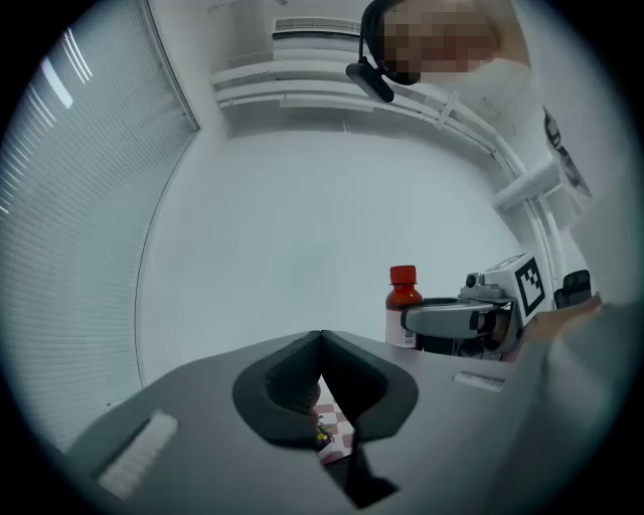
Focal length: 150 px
Query: From this vantage point, how far off is the point at (294, 304)? I need it in centimeters.
Result: 69.9 centimetres
Query: Along the viewing direction, how far away is the point at (334, 283)? I need it in centimeters.
Result: 73.0 centimetres
Query: What is the depth value of the point at (340, 198)? I need it in centimeters.
Result: 84.3 centimetres
